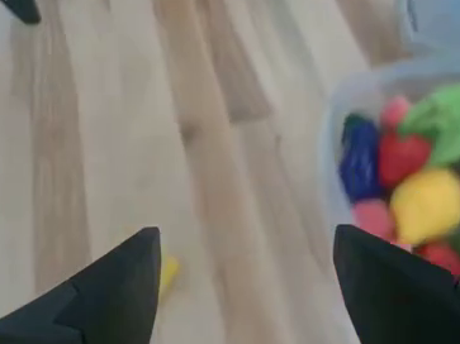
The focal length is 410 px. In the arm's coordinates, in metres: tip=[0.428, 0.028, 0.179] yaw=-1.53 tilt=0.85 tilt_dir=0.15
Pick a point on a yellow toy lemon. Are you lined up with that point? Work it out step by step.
Yellow toy lemon: at (428, 199)
Going straight down, the gripper lands at: (259, 329)
Gap right in the picture: about 0.108 m
Gap up in the picture: about 0.068 m
Picture right, in the arm's axes = (cos(yaw), sin(yaw)) = (cos(-1.53), sin(-1.53)) = (0.041, -0.999)
Picture up, in the arm's axes = (-sin(yaw), cos(yaw)) = (0.999, 0.041)
Move = gap right * picture right + gap up * picture up = 0.108 * (0.041, -0.999) + 0.068 * (0.999, 0.041) = (0.072, -0.105) m
Target = tip + move = (0.428, 0.028) + (0.072, -0.105) = (0.500, -0.077) m
Length of the move = sqrt(0.072^2 + (-0.105)^2) = 0.127 m
Lined up (within 0.02 m)? 0.127 >= 0.02, so no
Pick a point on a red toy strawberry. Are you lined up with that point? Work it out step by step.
Red toy strawberry: at (403, 156)
Going straight down, the gripper lands at: (259, 329)
Gap right in the picture: about 0.098 m
Gap up in the picture: about 0.096 m
Picture right, in the arm's axes = (cos(yaw), sin(yaw)) = (cos(-1.53), sin(-1.53)) = (0.041, -0.999)
Picture up, in the arm's axes = (-sin(yaw), cos(yaw)) = (0.999, 0.041)
Move = gap right * picture right + gap up * picture up = 0.098 * (0.041, -0.999) + 0.096 * (0.999, 0.041) = (0.100, -0.094) m
Target = tip + move = (0.428, 0.028) + (0.100, -0.094) = (0.528, -0.066) m
Length of the move = sqrt(0.100^2 + (-0.094)^2) = 0.137 m
Lined up (within 0.02 m)? 0.137 >= 0.02, so no
